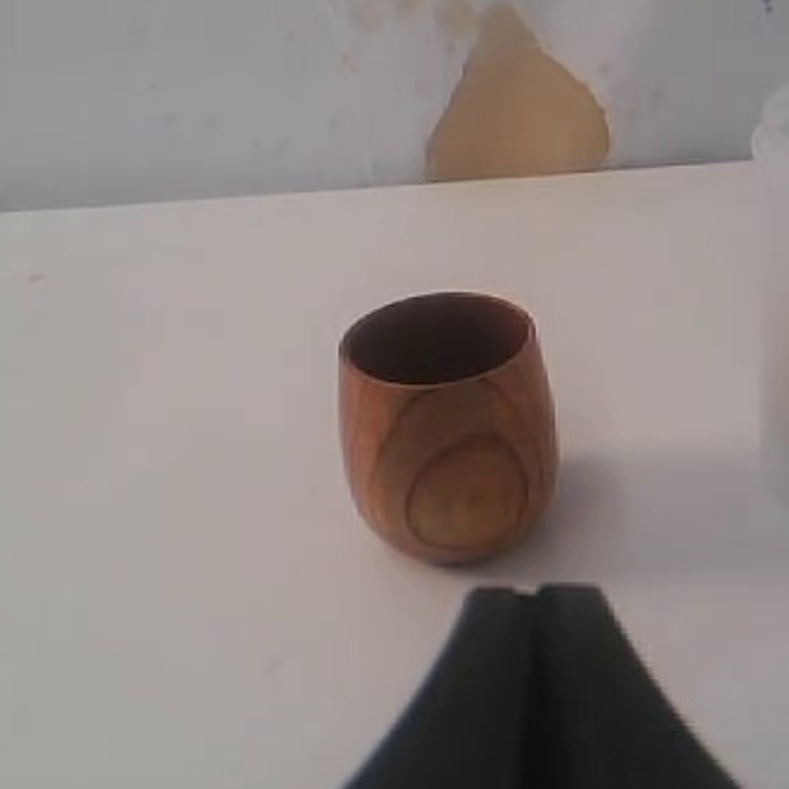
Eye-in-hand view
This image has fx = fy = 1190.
What's the actual width across the wooden cup (centimetres)? Round it. Tell me briefly. -> Maybe 7 centimeters.
